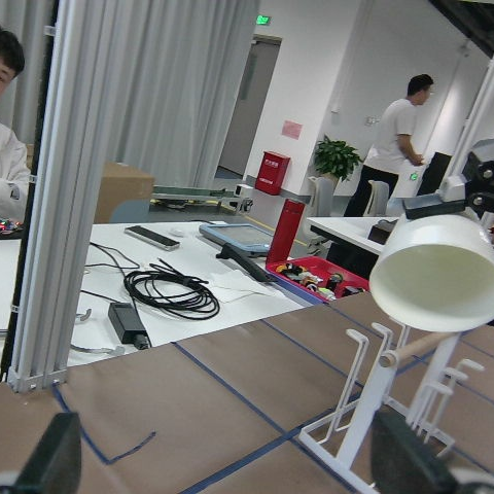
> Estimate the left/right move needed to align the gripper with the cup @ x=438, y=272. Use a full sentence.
Seen from the wrist camera, the cup @ x=438, y=272 is offset from the fingertips by 7.0 inches right.
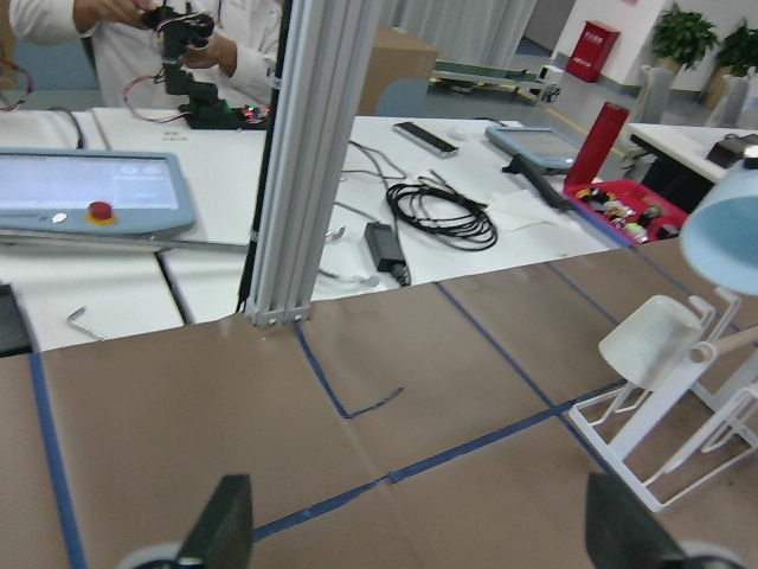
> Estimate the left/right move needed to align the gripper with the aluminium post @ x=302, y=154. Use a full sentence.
Seen from the wrist camera, the aluminium post @ x=302, y=154 is offset from the fingertips by 3.3 inches left.
